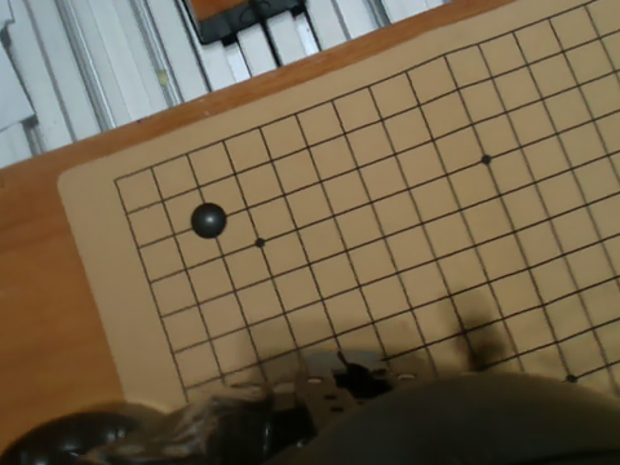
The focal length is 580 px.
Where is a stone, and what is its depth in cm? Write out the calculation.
Position in the image: (207, 221)
Edge pixels: (190, 220), (226, 220)
Span in the image = 226 - 190 = 36 px
True span ≈ 2.2 cm
Depth = focal length · true span / span in the image = 580 · 2.2 / 36 = 35.4 cm
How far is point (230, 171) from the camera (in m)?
0.36
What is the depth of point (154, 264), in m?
0.35
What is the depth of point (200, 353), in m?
0.35
